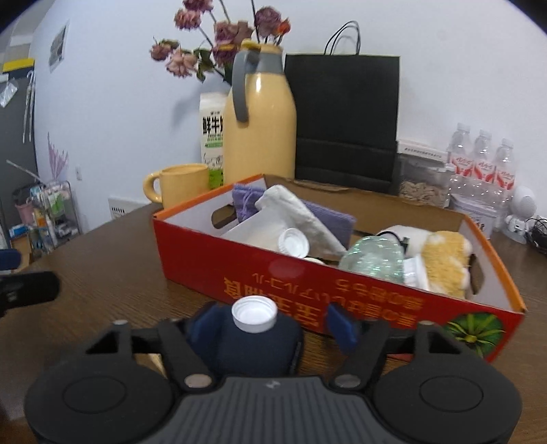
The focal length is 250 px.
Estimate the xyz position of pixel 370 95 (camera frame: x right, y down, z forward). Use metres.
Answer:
(0.185, -0.291, 0.400)

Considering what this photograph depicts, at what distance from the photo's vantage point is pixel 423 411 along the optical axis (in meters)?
0.040

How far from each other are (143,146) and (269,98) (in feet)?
2.327

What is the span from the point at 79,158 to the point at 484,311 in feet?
5.559

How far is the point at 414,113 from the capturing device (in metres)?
0.461

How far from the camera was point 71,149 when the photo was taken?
110.7 centimetres

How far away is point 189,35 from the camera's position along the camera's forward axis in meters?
0.575

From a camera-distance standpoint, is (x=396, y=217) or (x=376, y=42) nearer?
(x=396, y=217)

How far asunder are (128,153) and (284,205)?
96.8 centimetres

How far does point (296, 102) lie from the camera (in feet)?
1.572

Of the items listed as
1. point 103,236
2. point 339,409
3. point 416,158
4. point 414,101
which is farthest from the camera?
point 414,101

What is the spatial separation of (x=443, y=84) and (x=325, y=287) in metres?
0.583

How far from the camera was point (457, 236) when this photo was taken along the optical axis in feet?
0.716

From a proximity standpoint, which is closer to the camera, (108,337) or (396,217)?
(108,337)

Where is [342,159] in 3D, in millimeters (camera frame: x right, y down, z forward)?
(138, -176, 480)

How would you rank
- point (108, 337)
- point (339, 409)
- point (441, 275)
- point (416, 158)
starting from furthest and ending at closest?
1. point (416, 158)
2. point (441, 275)
3. point (108, 337)
4. point (339, 409)

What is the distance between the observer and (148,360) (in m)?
0.158

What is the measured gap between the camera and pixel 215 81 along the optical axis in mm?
624

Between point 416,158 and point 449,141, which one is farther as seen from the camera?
point 449,141

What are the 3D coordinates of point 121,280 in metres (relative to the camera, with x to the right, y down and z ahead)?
(-0.171, 0.039, 0.247)

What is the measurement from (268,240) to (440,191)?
0.382 metres

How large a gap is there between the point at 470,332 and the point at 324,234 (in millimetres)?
164

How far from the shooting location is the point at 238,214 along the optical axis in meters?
0.302
